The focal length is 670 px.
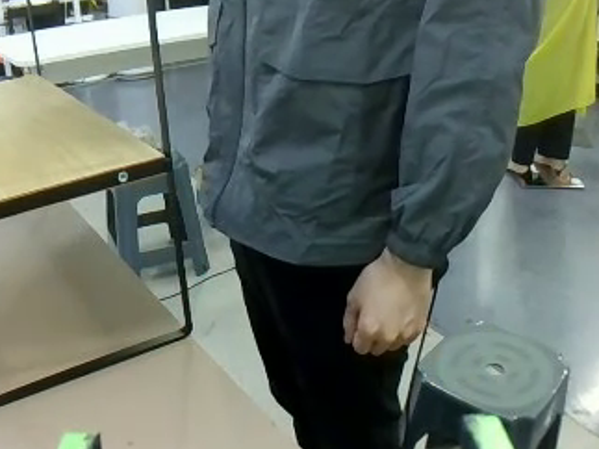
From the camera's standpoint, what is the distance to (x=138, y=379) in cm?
50.8

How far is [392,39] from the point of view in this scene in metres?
0.603

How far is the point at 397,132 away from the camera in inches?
25.64

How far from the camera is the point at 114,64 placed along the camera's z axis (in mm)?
1894

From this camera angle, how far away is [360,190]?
0.675 metres

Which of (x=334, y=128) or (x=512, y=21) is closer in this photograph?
(x=512, y=21)

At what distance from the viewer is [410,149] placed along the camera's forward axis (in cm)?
57.8

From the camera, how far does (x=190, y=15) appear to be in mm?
2449

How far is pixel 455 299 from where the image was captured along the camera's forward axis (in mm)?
2211

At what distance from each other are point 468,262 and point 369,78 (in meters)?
1.916

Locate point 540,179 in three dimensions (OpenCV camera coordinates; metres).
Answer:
(1.162, -0.223, 3.078)

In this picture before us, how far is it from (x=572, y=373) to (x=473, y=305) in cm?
44.1

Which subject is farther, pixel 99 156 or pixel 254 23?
pixel 254 23

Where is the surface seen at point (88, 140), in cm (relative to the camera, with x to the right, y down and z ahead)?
(-17.3, -7.0, 52.8)

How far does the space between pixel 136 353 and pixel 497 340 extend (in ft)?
3.209

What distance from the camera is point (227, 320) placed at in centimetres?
215.1

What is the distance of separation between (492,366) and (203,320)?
113.5cm

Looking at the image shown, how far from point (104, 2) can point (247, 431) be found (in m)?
5.863

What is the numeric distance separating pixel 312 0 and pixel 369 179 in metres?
0.186

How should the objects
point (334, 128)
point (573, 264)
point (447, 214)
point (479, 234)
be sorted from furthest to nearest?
point (479, 234), point (573, 264), point (334, 128), point (447, 214)

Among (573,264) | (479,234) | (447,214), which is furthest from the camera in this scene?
(479,234)

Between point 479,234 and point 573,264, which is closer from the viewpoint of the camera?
point 573,264

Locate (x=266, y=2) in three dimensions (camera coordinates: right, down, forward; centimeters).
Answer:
(-3.1, -22.1, 64.2)
